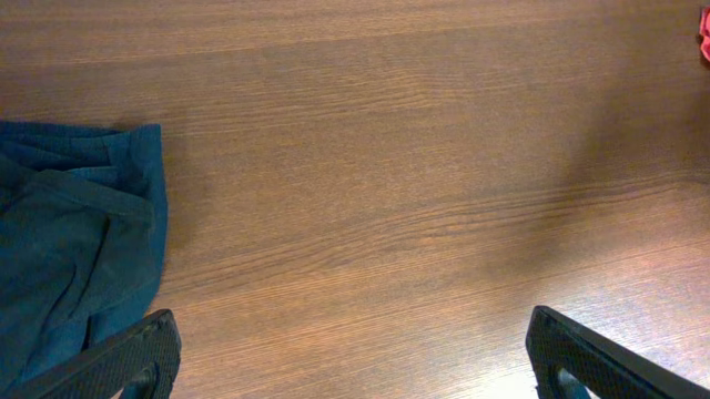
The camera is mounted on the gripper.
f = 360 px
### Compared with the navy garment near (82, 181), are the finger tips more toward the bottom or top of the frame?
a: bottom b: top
a: bottom

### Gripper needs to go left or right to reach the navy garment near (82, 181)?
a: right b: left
b: left

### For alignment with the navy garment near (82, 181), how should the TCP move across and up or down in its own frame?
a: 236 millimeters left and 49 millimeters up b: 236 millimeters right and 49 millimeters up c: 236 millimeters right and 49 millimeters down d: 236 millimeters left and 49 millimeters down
d: 236 millimeters left and 49 millimeters down

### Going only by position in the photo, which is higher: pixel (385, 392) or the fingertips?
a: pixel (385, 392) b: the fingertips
b: the fingertips

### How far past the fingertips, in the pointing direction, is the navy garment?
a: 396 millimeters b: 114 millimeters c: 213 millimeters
c: 213 millimeters

